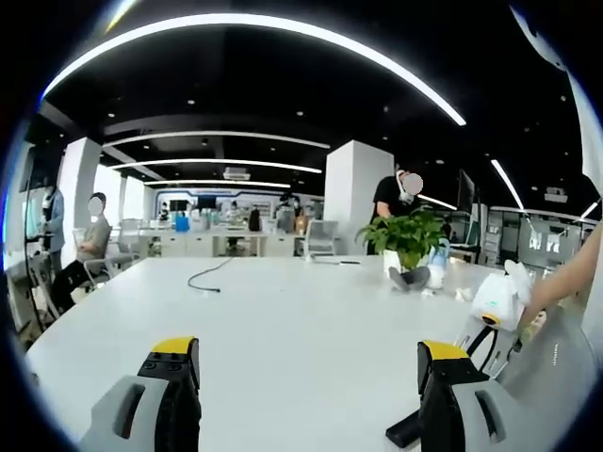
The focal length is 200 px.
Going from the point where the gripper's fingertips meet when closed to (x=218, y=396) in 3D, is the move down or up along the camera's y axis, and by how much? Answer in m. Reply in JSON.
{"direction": "down", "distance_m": 0.156}

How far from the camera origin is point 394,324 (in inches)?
17.07

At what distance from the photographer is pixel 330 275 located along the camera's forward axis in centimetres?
86.2

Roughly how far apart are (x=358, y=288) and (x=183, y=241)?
242.7cm

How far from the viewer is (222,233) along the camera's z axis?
2.716 metres

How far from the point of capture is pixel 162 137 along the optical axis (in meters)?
2.563

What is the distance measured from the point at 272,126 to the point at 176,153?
261.3 centimetres

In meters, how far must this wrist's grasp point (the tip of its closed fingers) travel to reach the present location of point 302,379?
0.202

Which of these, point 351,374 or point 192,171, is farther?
point 192,171

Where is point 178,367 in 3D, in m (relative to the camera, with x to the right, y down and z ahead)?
(-0.060, 0.055, 0.062)

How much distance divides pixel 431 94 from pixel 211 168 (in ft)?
16.670

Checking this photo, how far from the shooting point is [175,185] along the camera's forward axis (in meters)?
4.531

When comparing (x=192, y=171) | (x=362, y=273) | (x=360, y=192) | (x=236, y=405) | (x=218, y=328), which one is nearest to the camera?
(x=236, y=405)

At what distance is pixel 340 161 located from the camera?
3.435 m

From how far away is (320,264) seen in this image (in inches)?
42.73

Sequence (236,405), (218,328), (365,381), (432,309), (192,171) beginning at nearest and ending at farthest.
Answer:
1. (236,405)
2. (365,381)
3. (218,328)
4. (432,309)
5. (192,171)

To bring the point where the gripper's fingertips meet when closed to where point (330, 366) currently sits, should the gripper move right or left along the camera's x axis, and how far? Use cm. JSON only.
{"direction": "right", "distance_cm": 3.3}

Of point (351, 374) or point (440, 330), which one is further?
point (440, 330)

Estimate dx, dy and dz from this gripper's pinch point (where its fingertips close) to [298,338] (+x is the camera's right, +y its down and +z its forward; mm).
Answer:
(-26, 138, 247)

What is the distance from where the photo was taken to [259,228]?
3.441 m

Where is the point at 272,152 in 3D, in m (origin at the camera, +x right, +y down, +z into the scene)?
(-0.899, -2.114, 4.135)

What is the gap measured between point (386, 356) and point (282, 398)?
20.5 centimetres

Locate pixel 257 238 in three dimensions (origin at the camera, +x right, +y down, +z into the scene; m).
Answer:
(-0.843, -0.096, 3.007)

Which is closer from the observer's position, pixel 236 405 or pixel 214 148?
pixel 236 405

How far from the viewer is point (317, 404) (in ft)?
0.667

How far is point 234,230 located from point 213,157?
2365 mm

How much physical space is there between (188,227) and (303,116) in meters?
2.533
